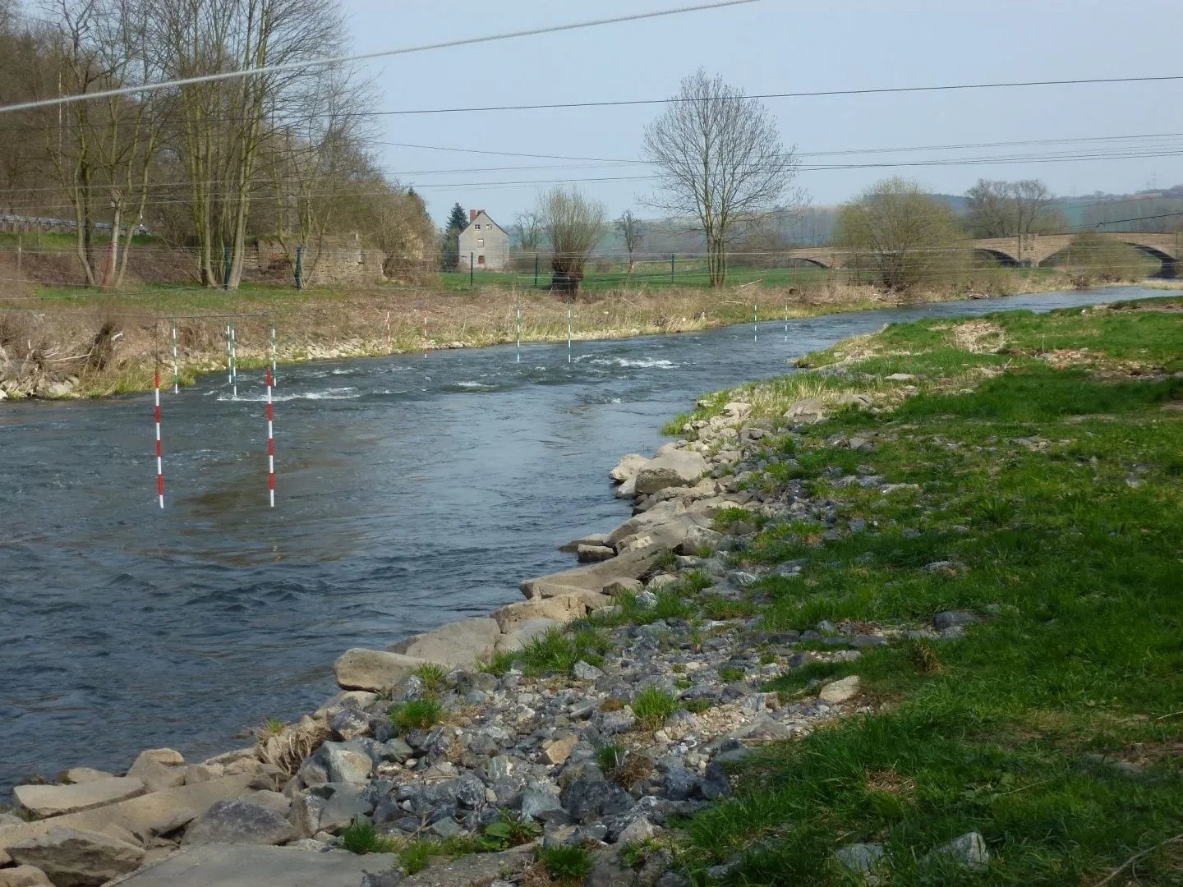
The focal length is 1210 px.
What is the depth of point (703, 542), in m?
10.66
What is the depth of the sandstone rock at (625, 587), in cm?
969.5
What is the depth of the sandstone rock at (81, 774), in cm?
686.7
